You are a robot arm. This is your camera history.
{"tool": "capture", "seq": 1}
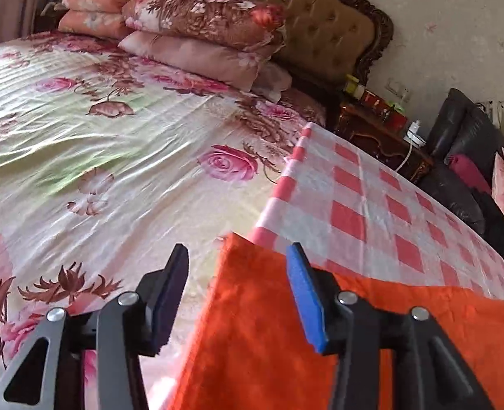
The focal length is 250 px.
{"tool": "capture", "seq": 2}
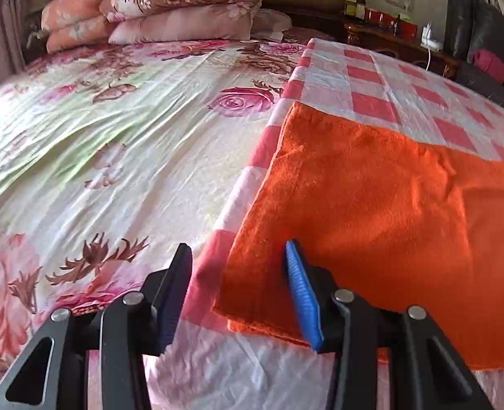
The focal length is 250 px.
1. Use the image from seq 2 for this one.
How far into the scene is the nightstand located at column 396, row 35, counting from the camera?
79.5cm or so.
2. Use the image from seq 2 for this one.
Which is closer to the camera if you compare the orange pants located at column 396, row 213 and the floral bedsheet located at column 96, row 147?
Closer: the orange pants
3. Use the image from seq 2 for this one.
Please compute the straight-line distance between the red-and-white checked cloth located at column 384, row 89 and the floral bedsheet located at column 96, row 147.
About 47.1cm.
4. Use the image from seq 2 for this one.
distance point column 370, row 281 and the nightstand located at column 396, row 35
approx 117.6cm
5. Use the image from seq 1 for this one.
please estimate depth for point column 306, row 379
Maybe 15.4cm.
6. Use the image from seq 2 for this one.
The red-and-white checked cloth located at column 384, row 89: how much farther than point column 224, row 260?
Roughly 15.6cm.
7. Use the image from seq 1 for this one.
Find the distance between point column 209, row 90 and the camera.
Its depth is about 82.8cm.
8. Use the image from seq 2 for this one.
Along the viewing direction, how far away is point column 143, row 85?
It's roughly 54.0cm from the lens.
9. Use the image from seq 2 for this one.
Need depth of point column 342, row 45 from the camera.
Point column 342, row 45 sits about 43.0cm away.
